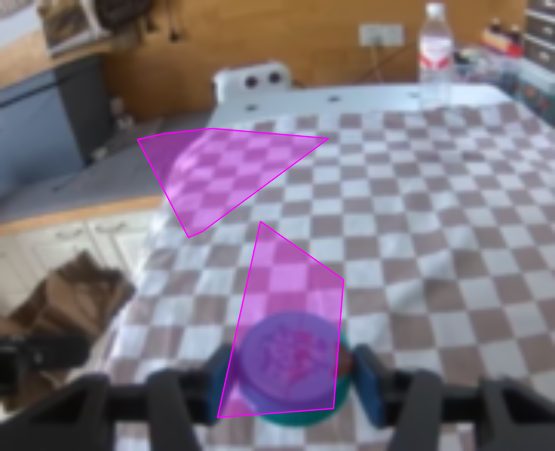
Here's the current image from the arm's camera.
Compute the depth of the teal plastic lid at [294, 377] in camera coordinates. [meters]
0.122 m.

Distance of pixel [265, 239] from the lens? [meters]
0.441 m.

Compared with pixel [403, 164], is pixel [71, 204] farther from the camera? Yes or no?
Yes.

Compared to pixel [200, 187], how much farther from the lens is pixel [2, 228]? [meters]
0.557 m.

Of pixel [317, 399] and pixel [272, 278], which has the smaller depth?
Pixel [317, 399].

